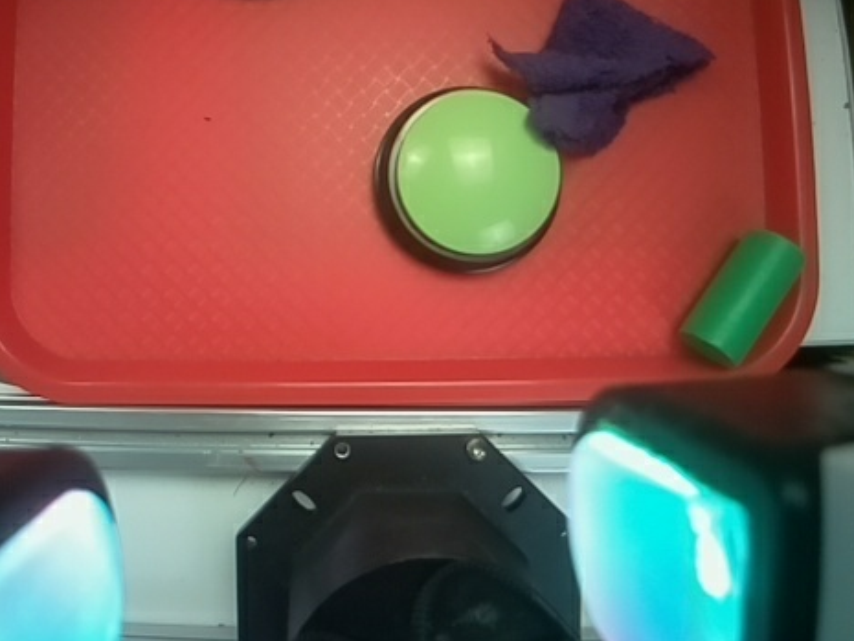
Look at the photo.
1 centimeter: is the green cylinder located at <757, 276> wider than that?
yes
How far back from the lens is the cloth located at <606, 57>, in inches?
10.9 inches
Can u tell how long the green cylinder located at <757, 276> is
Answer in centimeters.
6.5 centimeters
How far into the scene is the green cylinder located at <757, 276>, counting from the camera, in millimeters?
273 millimeters
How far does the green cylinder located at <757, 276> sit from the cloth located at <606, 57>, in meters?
0.124 meters
